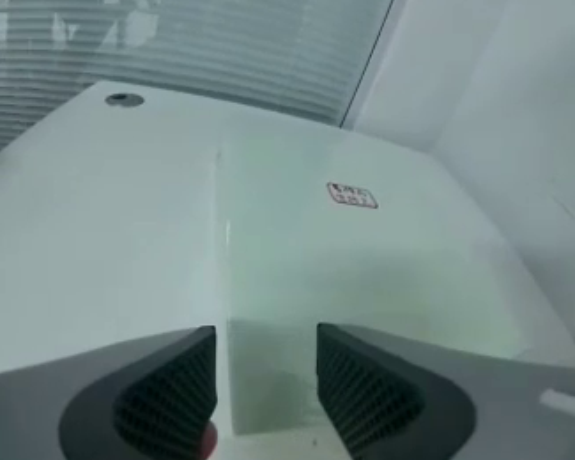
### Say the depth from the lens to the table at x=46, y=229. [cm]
It's roughly 18.9 cm from the lens.

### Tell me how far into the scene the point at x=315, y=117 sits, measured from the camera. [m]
Estimated at 0.592 m.

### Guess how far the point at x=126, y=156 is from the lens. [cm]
About 29.0 cm.

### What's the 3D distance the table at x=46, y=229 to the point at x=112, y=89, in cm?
Looks like 36.6 cm.

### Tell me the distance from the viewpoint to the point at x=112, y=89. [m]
Depth: 0.407 m.

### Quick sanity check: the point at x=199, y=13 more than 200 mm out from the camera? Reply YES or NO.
YES

